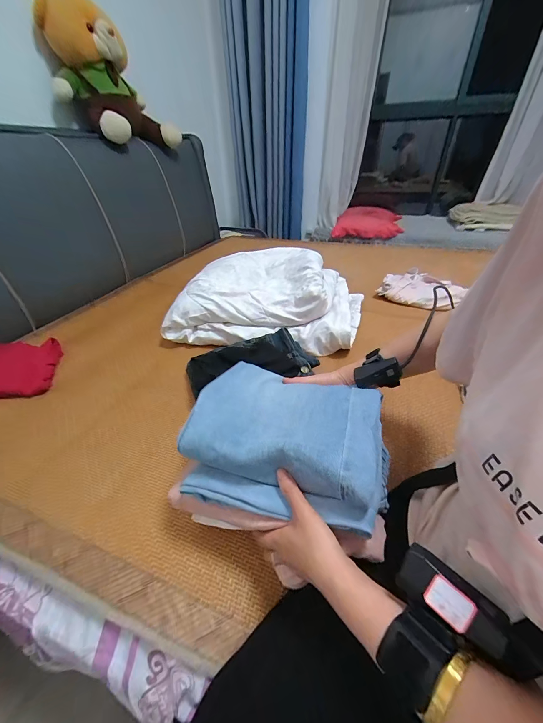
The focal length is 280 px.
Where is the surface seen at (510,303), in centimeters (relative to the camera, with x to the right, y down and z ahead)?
(19.4, -4.7, 22.7)

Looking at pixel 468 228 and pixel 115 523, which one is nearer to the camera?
pixel 115 523

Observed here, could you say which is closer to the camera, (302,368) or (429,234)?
(302,368)

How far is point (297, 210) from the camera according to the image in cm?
196.0

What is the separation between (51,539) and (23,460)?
0.595ft

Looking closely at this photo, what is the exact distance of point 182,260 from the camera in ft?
4.462

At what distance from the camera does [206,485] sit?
1.137 feet

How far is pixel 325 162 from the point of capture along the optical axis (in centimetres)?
188.5

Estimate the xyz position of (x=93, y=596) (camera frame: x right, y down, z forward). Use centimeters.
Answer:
(-22.2, 29.4, 34.9)

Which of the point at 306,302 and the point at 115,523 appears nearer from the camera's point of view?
the point at 115,523

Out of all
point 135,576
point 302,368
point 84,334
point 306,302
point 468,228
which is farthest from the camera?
point 468,228

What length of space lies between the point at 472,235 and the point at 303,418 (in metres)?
2.171

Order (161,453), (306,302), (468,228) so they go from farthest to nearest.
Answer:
(468,228) → (306,302) → (161,453)

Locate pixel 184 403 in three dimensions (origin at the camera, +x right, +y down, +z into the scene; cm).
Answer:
(-19.1, 9.2, 61.1)

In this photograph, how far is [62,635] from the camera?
0.347 m

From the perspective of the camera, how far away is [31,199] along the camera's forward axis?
1021mm

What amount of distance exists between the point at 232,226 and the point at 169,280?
1162mm

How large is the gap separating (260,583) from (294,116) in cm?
225.3

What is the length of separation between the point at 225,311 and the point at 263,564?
0.561 m

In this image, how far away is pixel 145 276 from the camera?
1171mm

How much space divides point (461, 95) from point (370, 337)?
2.201 metres

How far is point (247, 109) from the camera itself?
167.5cm

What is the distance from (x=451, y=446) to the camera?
1.686 ft
